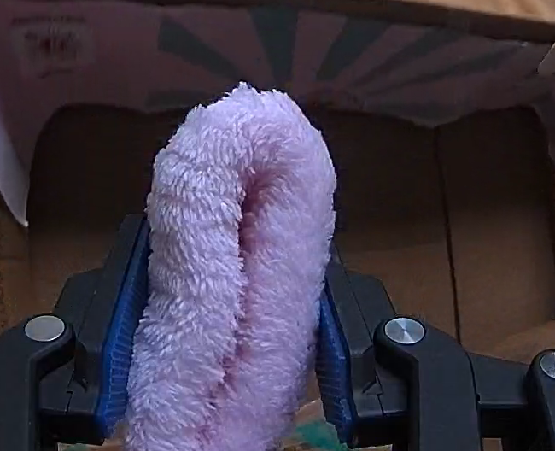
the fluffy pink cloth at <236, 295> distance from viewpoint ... 90mm.
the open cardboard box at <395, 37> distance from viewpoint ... 189mm.
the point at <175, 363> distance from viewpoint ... 87mm.
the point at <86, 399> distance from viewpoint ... 73mm.
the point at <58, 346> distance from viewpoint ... 77mm.
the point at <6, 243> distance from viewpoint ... 178mm.
